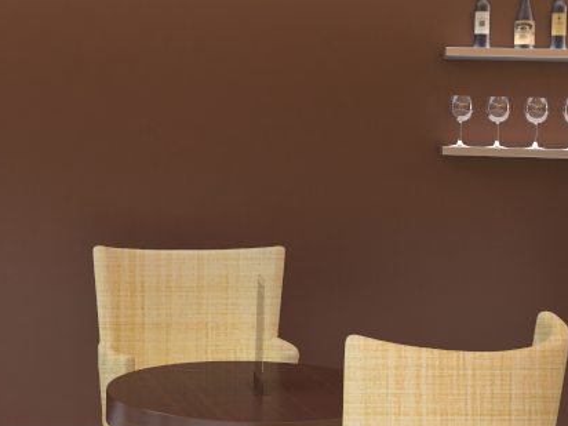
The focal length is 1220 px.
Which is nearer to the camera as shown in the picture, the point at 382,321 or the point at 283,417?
the point at 283,417

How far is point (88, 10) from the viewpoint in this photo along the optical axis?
532 cm

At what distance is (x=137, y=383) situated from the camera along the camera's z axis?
3698 millimetres

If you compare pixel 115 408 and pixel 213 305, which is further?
pixel 213 305

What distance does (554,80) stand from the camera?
539cm

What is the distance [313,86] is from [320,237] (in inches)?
26.8

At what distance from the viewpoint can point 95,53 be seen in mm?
5333

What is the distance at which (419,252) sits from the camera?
5.50 metres

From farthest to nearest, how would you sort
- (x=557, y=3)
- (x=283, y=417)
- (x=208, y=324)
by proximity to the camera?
(x=557, y=3)
(x=208, y=324)
(x=283, y=417)

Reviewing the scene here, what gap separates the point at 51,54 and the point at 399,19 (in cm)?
154

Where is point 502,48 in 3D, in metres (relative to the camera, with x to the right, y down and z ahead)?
(0.92, -0.69, 5.17)

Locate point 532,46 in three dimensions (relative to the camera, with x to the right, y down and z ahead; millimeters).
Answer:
(1071, -719, 5266)

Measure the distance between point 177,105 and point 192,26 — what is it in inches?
13.9

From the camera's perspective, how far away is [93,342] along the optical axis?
5.42 m

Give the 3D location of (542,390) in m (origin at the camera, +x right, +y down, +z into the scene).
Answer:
(0.58, 0.40, 2.77)

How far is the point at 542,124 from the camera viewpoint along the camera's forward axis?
5414 millimetres

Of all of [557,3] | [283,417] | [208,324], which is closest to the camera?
[283,417]

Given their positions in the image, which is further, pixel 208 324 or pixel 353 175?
pixel 353 175

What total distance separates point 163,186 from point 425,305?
1.29m

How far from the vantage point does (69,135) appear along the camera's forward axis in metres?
5.34

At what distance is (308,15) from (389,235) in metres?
1.04

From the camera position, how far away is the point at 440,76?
17.9 ft

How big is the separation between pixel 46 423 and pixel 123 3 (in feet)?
6.18
